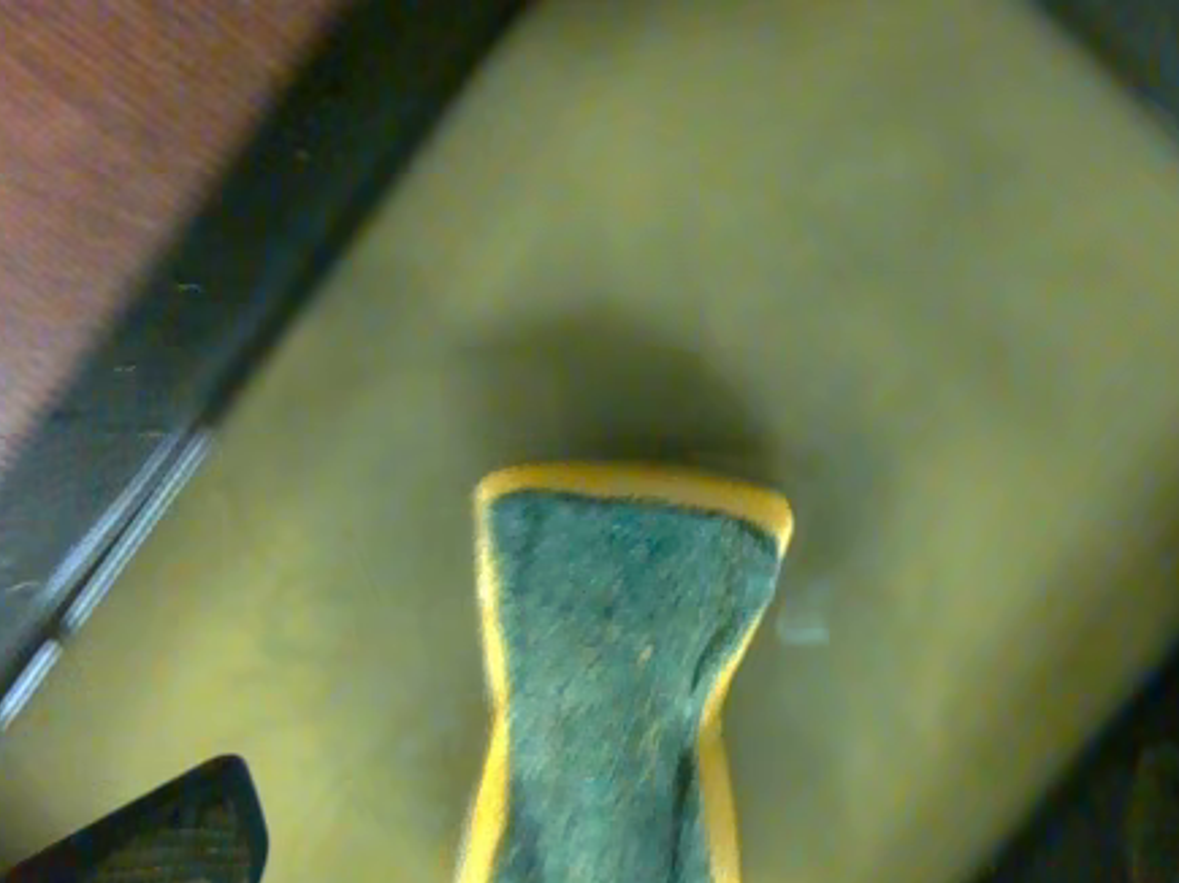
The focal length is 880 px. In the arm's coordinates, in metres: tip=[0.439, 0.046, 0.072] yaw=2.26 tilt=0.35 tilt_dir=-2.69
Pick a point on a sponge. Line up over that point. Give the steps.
Sponge: at (630, 553)
Where the gripper would land: (671, 660)
Gap right in the picture ≈ -0.007 m
Gap up in the picture ≈ 0.018 m
Picture right, in the arm's axes = (cos(yaw), sin(yaw)) = (cos(2.26), sin(2.26)) = (-0.636, 0.772)
Picture up, in the arm's axes = (-sin(yaw), cos(yaw)) = (-0.772, -0.636)
Move = gap right × picture right + gap up × picture up = -0.007 × (-0.636, 0.772) + 0.018 × (-0.772, -0.636) = (-0.009, -0.017) m
New position = tip + move = (0.439, 0.046) + (-0.009, -0.017) = (0.430, 0.029) m
Distance to move = √((-0.009)² + (-0.017)²) = 0.019 m
Lined up before moving (within 0.02 m)? 0.019 < 0.02, so yes
